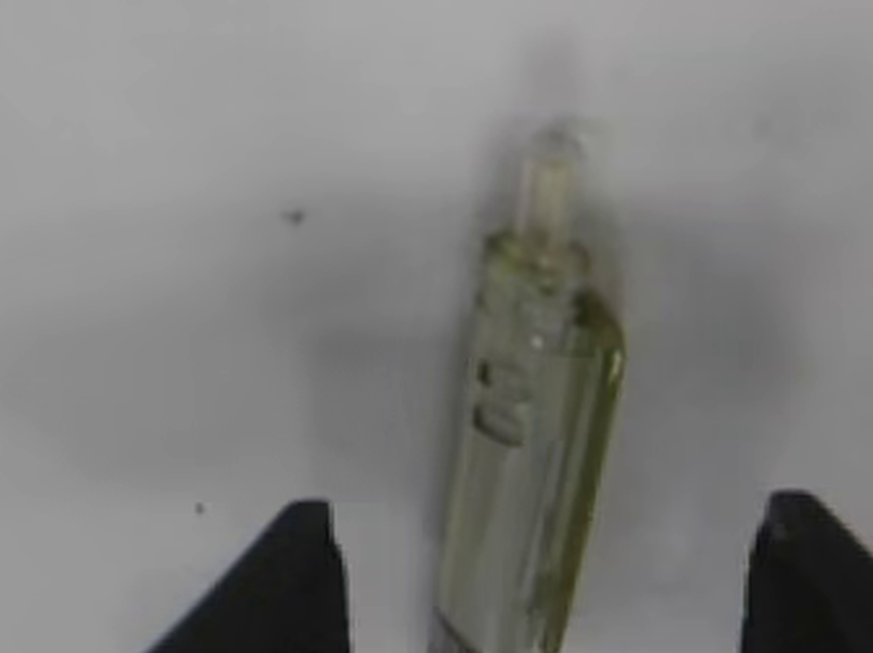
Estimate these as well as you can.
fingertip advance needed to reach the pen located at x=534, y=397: 1 centimetre
